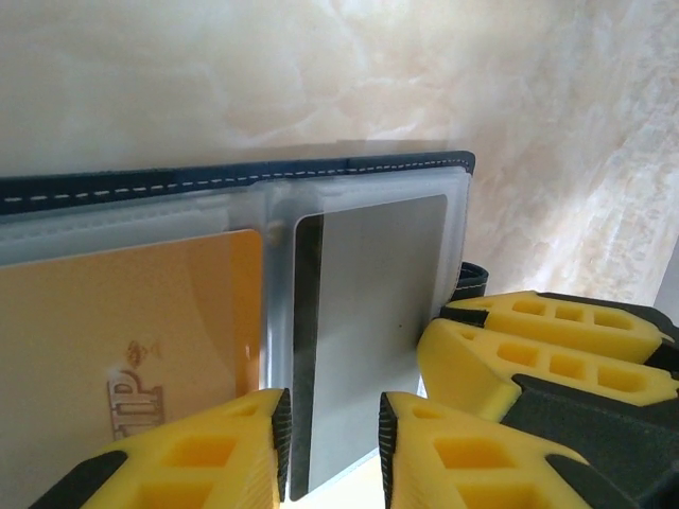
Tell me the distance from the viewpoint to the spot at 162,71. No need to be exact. Maybe 3 inches.
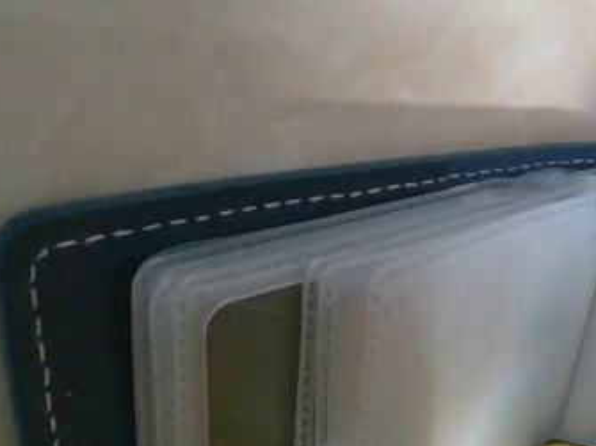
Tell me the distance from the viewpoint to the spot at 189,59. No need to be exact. Maybe 3 inches.
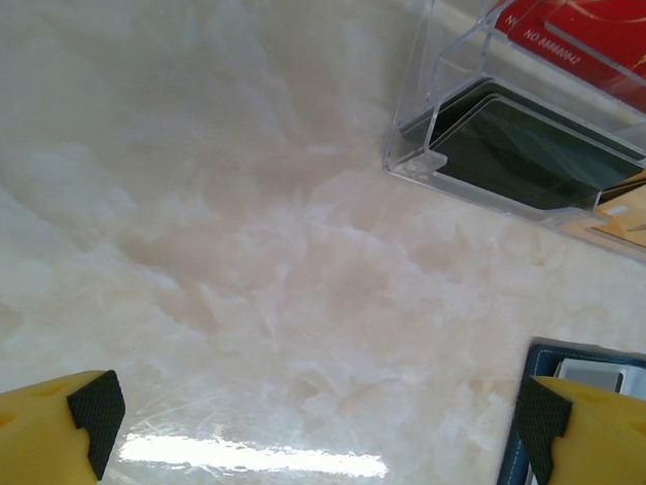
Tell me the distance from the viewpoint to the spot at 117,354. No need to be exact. Maybe 6 inches.
